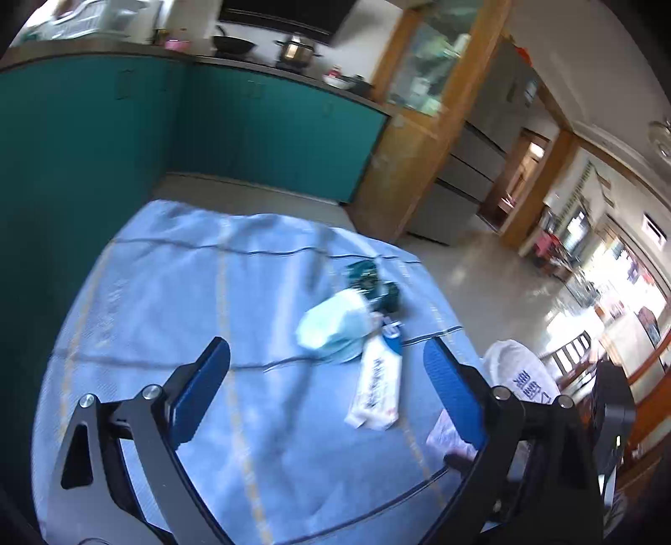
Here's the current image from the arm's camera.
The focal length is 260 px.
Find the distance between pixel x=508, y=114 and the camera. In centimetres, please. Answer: Approx. 131.1 cm
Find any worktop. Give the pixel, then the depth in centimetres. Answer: x=167, y=293, 23.4 cm
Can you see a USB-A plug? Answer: No
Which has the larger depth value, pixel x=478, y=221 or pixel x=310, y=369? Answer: Pixel x=478, y=221
